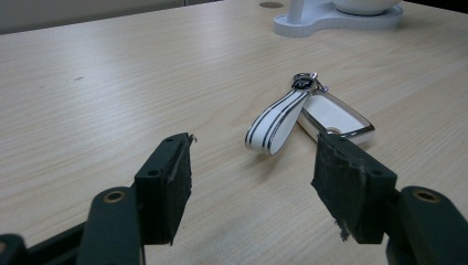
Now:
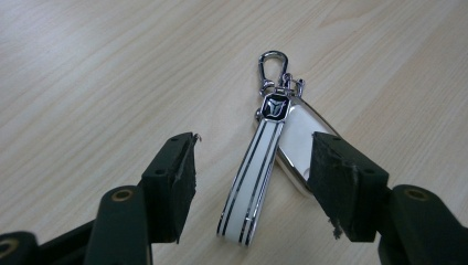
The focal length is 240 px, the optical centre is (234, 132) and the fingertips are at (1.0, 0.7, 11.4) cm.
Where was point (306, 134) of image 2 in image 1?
[327, 109]
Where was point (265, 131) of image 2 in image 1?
[293, 95]
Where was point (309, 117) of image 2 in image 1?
[332, 103]
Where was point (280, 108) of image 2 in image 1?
[306, 84]
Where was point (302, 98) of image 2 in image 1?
[327, 92]
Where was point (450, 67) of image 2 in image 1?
[458, 99]
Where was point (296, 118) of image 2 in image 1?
[320, 100]
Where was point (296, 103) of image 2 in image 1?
[320, 92]
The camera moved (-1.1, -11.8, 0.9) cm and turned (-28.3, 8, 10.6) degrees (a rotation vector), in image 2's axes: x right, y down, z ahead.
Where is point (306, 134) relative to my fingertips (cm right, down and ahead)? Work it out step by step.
In image 1: (327, 109)
Lens distortion: small
Corrected for the turn = (327, 109) rotated by (28.3, -8, -10.6) degrees = (286, -41)
Shift in y = -41 - 134 = -175 px
Pixels from centre = -41 - 132 = -173 px
Depth = (focal length × move down - pixels from centre × move ahead) / shift = (240 × (-11.8) - (-173) × 0.9) / (-175) = (-2832 - (-155.7)) / (-175) = -2676.3 / (-175) = 15.3 cm
Right of the camera = (x - centre x) × depth / focal length = (306 - 234) × 15.3 / 240 = 4.6 cm
Down from the camera = (y - centre y) × depth / focal length = (134 - 132) × 15.3 / 240 = 0.1 cm
From the fingertips = (right, down, depth) - fingertips = (4.6, 0.1, 15.3) - (1.0, 0.7, 11.4) = (3.6, -0.6, 3.9) cm
Between the fingers? no
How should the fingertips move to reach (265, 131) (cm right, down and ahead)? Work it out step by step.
In image 1: (293, 95)
Lens distortion: small
Corrected for the turn = (293, 95) rotated by (28.3, -8, -10.6) degrees = (246, -56)
Shift in y = -56 - 131 = -187 px
Pixels from centre = -56 - 132 = -188 px
Depth = (focal length × move down - pixels from centre × move ahead) / shift = (240 × (-11.8) - (-188) × 0.9) / (-187) = (-2832 - (-169.2)) / (-187) = -2662.8 / (-187) = 14.2 cm
Right of the camera = (x - centre x) × depth / focal length = (265 - 234) × 14.2 / 240 = 1.8 cm
Down from the camera = (y - centre y) × depth / focal length = (131 - 132) × 14.2 / 240 = -0.1 cm
From the fingertips = (right, down, depth) - fingertips = (1.8, -0.1, 14.2) - (1.0, 0.7, 11.4) = (0.8, -0.8, 2.8) cm
Between the fingers? no
